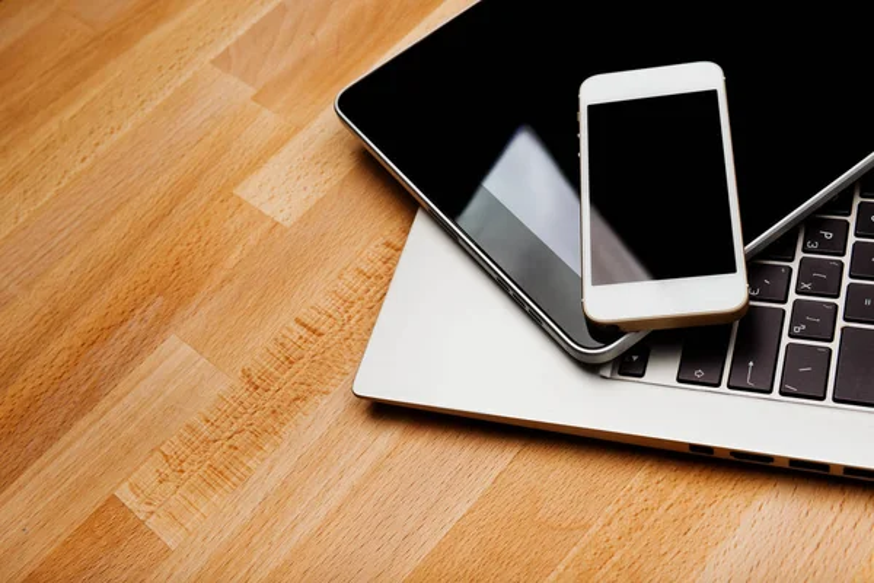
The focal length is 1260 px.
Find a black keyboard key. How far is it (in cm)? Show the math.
Pixel: (756, 350)
Opposite edges: (746, 389), (766, 308)
Apparent span = √((766 - 746)² + (389 - 308)²) = 83 px
Actual span ≈ 3.0 cm
Distance from the camera = focal length · actual span / apparent span = 1260 · 3.0 / 83 = 45.5 cm
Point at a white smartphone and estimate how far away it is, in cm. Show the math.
Pixel: (659, 200)
Opposite edges: (653, 69), (667, 325)
Apparent span = √((667 - 653)² + (325 - 69)²) = 256 px
Actual span ≈ 9.5 cm
Distance from the camera = focal length · actual span / apparent span = 1260 · 9.5 / 256 = 46.8 cm
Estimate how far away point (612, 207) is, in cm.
47.0
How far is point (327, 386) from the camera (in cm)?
50.1
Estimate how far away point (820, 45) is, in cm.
50.0
